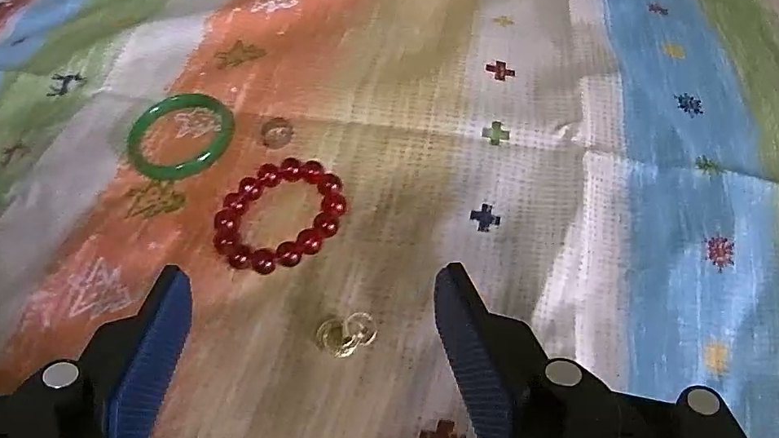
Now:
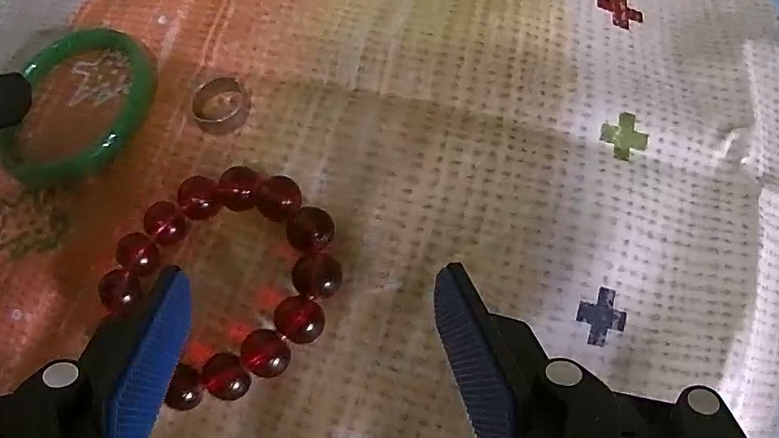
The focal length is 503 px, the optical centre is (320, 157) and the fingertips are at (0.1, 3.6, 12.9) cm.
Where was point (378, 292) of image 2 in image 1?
[366, 212]
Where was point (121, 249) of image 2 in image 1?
[225, 201]
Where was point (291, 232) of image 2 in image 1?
[320, 188]
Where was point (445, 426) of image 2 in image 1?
[406, 271]
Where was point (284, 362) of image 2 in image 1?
[319, 245]
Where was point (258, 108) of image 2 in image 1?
[297, 133]
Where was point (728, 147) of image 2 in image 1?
[563, 133]
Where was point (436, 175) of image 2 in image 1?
[392, 158]
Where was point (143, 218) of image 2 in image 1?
[236, 186]
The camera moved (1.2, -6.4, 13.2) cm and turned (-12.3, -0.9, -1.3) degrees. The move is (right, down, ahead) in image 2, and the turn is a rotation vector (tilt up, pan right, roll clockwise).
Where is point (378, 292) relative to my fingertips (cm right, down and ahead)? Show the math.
Match in image 1: (366, 212)
Lens distortion: small
Without the rotation = (366, 212) rotated by (12.3, 0.9, 1.3) degrees = (374, 105)
Disparity in y = 105 - 292 = -187 px
Pixels from centre = 105 - 157 = -52 px
Depth = (focal length * move down - pixels from centre * move ahead) / disparity = (503 * (-6.4) - (-52) * 13.2) / (-187) = (-3219.2 - (-686.4)) / (-187) = -2532.8 / (-187) = 13.5 cm
Right of the camera = (x - centre x) * depth / focal length = (378 - 320) * 13.5 / 503 = 1.6 cm
Down from the camera = (y - centre y) * depth / focal length = (292 - 157) * 13.5 / 503 = 3.6 cm
From the fingertips = (right, down, depth) - fingertips = (1.6, 3.6, 13.5) - (0.1, 3.6, 12.9) = (1.5, 0.0, 0.6) cm
Would closing now pinch that exact spot? maybe
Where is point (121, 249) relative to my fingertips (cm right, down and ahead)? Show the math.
Match in image 1: (225, 201)
Lens distortion: small
Without the rotation = (225, 201) rotated by (12.3, 0.9, 1.3) degrees = (233, 91)
Disparity in y = 91 - 249 = -158 px
Pixels from centre = 91 - 157 = -66 px
Depth = (focal length * move down - pixels from centre * move ahead) / disparity = (503 * (-6.4) - (-66) * 13.2) / (-158) = (-3219.2 - (-871.2)) / (-158) = -2348 / (-158) = 14.9 cm
Right of the camera ~ -6.3 cm
Down from the camera ~ 2.9 cm
From the fingertips = (right, down, depth) - fingertips = (-6.3, 2.9, 14.9) - (0.1, 3.6, 12.9) = (-6.4, -0.7, 2.0) cm
Would closing now pinch that exact spot? no
